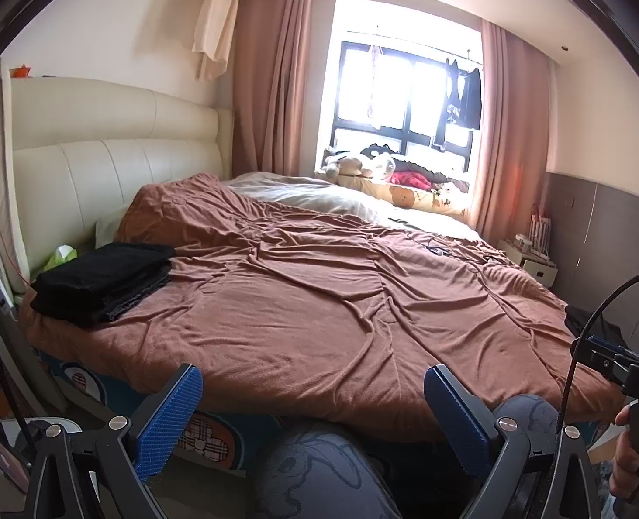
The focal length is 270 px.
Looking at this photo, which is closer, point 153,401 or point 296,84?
point 153,401

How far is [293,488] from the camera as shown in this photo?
193mm

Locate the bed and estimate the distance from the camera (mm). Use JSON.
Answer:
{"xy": [330, 298], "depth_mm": 563}

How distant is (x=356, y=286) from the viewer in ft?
2.08

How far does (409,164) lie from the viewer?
1.99 metres

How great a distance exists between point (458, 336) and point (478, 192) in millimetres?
1598

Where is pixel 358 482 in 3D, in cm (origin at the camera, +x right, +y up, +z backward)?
(4.4, -22.6, -20.2)

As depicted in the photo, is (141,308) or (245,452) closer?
(245,452)

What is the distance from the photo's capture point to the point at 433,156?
210.0 cm

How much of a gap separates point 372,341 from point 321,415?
0.549 feet

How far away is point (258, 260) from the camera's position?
0.73 m

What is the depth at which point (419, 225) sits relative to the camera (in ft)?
4.53

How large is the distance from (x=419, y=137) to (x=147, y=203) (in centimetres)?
214.6

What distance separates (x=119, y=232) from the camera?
65.1 centimetres

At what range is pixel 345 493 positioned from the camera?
0.18m

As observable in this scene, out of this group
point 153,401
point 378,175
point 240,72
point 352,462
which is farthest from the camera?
point 378,175

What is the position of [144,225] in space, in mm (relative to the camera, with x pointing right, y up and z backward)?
(-512, 113, -667)

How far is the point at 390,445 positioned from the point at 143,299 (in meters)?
0.54
